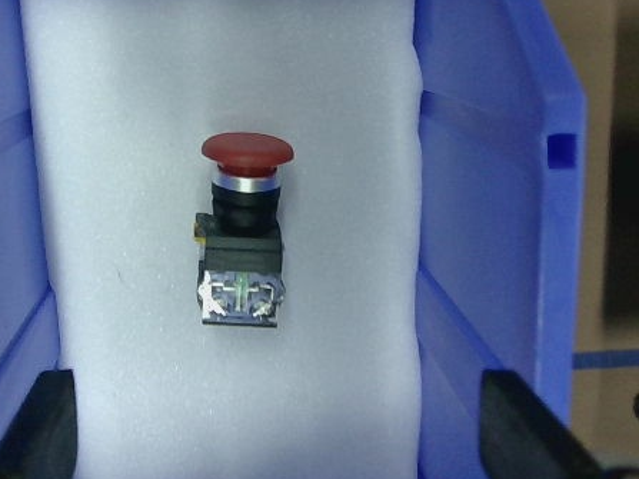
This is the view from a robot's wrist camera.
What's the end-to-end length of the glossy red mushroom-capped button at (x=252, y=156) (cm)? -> About 3.6 cm
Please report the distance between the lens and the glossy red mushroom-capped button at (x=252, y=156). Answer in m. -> About 0.263 m
